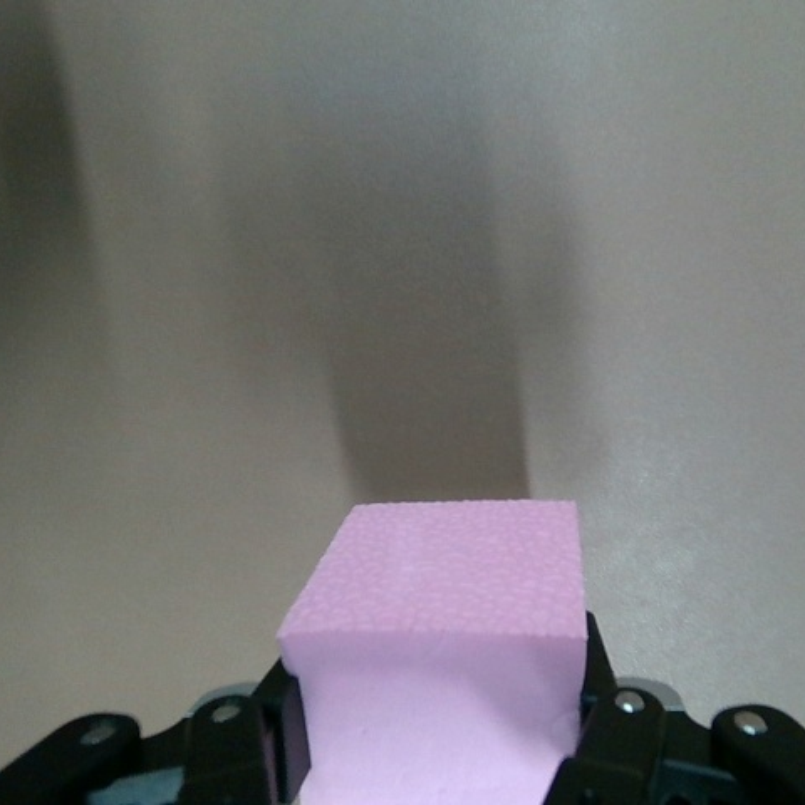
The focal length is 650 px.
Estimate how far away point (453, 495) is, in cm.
26.0
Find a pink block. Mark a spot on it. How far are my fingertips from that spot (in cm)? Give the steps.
Where the fingertips would meet: at (451, 641), depth ≈ 16.4 cm
Pink block: at (431, 636), depth ≈ 11.9 cm
Ahead = object depth - fingertip depth = 11.9 - 16.4 = -4.5 cm
Right of the fingertips ≈ -0.1 cm
Down from the fingertips ≈ -1.7 cm
Total distance = √(ahead² + right² + down²) = √((-4.5)² + (-0.1)² + (-1.7)²) = 4.8 cm
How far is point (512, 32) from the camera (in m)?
0.24
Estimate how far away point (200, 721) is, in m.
0.11
